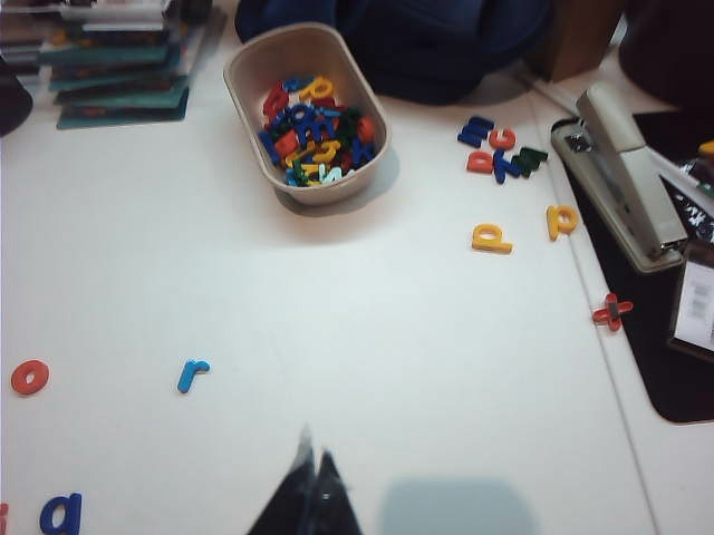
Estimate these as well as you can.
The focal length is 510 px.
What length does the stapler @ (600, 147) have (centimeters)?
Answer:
Somewhere around 15.4 centimeters.
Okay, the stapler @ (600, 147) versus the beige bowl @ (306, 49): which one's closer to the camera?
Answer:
Going with the stapler.
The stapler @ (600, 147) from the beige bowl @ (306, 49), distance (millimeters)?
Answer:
Looks like 285 millimeters.
